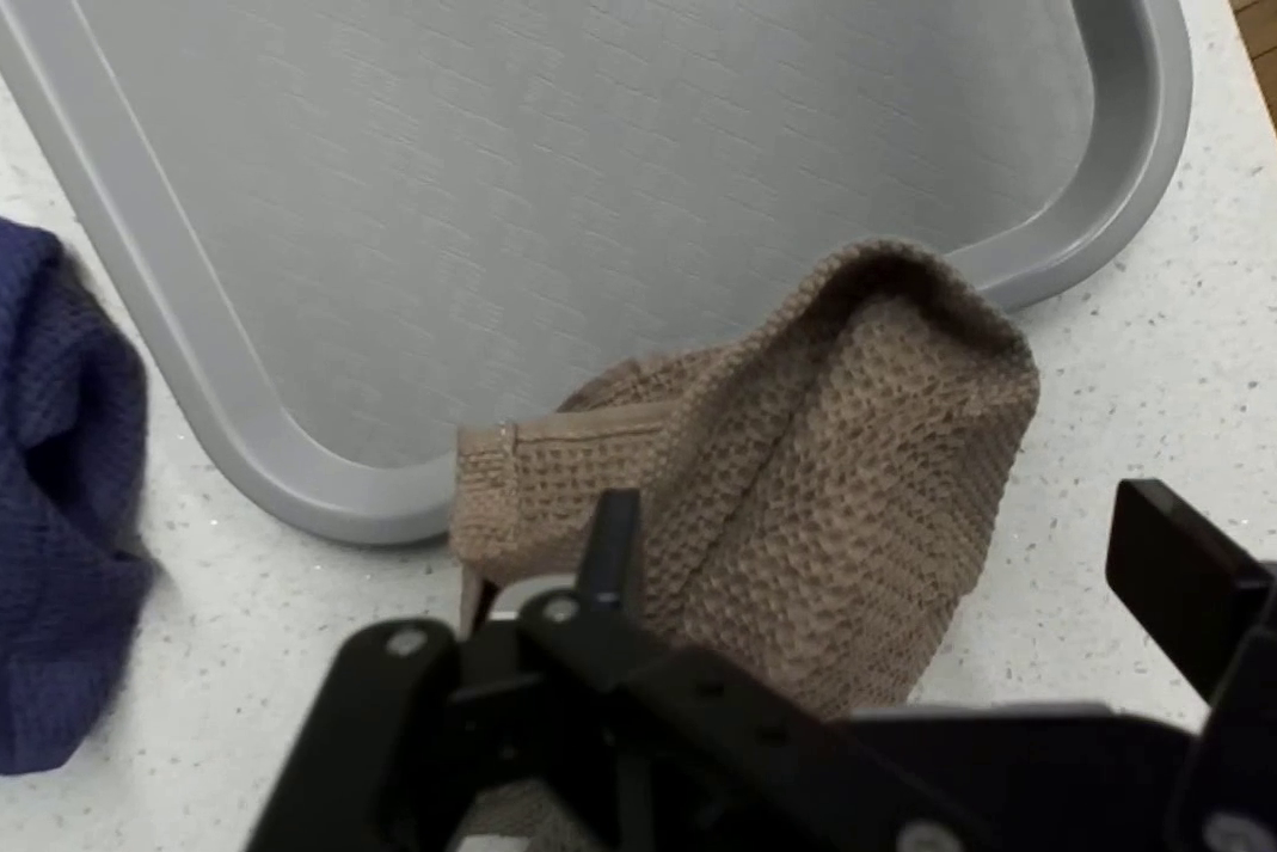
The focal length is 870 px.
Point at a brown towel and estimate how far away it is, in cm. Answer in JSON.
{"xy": [814, 440], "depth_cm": 21.2}
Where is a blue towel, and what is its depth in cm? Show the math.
Position in the image: (43, 390)
Opposite edges: (45, 232), (45, 768)
Size in the image = 768 - 232 = 536 px
Real size ≈ 16.1 cm
Depth = focal length × real size / size in the image = 870 × 16.1 / 536 = 26.1 cm
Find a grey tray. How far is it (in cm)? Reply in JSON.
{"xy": [431, 201], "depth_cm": 26.1}
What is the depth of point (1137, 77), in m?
0.241
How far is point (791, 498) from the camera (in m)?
0.211
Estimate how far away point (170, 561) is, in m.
0.289
